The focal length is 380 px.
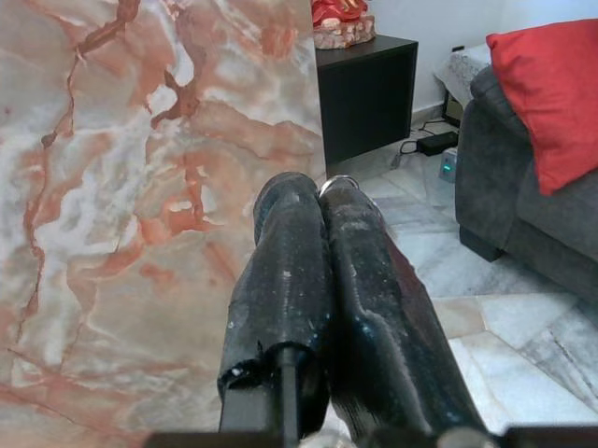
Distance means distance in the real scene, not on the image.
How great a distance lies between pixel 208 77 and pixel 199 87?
13 mm

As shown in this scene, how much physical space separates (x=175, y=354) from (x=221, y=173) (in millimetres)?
267

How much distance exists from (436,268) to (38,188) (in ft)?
3.549

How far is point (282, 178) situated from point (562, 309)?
1.178 m

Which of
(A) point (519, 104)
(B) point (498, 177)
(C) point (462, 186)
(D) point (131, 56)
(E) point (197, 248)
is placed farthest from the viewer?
(C) point (462, 186)

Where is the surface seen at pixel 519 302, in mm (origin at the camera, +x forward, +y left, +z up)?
(1014, -631, -248)

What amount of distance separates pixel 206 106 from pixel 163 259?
180mm

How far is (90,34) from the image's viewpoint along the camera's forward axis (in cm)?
30.5

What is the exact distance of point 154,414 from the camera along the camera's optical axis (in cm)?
54.6

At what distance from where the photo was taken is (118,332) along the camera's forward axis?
449mm

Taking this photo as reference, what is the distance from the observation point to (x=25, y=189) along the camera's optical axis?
33.4 centimetres

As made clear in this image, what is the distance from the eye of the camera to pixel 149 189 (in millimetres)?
387

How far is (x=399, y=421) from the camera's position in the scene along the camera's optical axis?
6.0cm

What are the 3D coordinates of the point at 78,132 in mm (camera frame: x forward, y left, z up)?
(333, 188, 72)

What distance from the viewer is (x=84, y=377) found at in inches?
18.00

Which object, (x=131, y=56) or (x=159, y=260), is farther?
(x=159, y=260)

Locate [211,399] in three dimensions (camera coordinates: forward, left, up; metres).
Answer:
(0.593, 0.127, -0.299)

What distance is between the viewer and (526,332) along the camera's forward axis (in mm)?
942

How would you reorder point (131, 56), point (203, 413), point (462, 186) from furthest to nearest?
point (462, 186)
point (203, 413)
point (131, 56)

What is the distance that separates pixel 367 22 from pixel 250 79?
1.097 meters

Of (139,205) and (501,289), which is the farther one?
(501,289)

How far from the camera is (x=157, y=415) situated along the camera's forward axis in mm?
550

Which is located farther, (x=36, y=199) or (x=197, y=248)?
(x=197, y=248)
